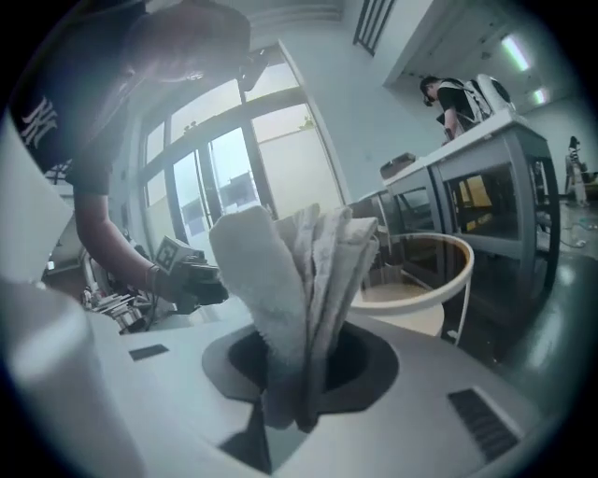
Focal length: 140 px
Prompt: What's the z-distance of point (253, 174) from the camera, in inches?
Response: It's about 72.5 inches away.

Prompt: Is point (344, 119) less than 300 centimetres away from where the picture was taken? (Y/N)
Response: Y

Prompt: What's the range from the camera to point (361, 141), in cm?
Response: Roughly 145.5 centimetres.

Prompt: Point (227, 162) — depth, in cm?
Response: Approximately 184.4 centimetres.

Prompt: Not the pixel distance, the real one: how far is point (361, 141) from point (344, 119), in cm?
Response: Just about 37.1 centimetres.

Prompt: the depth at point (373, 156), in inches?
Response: Close to 57.9 inches.

